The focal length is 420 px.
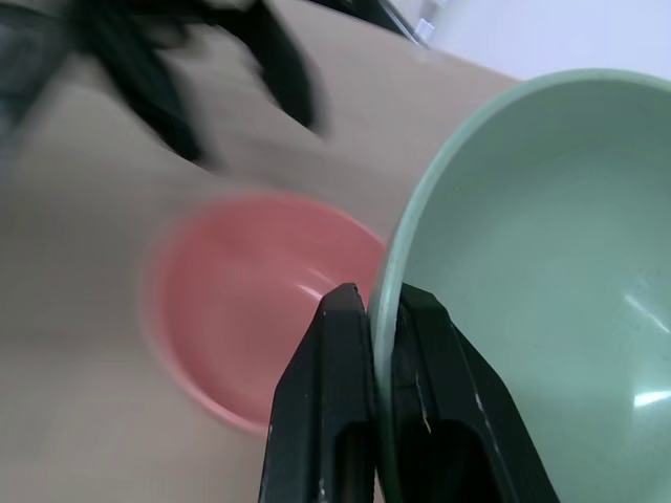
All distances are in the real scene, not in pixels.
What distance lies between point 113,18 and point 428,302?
15.3 cm

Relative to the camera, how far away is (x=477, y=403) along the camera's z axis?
6.1 centimetres

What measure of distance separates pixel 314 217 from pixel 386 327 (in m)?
0.20

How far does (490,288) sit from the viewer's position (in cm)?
12.0

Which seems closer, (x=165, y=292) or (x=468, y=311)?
(x=468, y=311)

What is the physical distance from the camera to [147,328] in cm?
20.2

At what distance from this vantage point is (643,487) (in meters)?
0.13

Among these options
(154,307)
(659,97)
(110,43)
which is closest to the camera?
(659,97)

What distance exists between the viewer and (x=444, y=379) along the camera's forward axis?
63mm

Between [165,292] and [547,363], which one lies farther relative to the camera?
[165,292]

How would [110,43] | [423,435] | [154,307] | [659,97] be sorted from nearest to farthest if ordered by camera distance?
[423,435]
[659,97]
[110,43]
[154,307]

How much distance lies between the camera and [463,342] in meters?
0.07

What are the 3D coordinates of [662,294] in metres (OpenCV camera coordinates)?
(0.108, 0.014, 0.133)

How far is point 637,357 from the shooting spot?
5.24 inches

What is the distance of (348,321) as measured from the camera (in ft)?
0.23

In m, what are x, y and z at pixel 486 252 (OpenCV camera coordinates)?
(0.045, 0.000, 0.117)

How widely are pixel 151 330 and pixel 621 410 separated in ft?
0.64

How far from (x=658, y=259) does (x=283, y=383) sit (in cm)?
13.4

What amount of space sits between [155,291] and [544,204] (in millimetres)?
182

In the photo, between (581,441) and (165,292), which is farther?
(165,292)

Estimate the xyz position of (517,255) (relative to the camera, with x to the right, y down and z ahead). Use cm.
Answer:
(5.6, 0.1, 12.3)

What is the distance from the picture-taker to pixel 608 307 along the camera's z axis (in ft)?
0.44
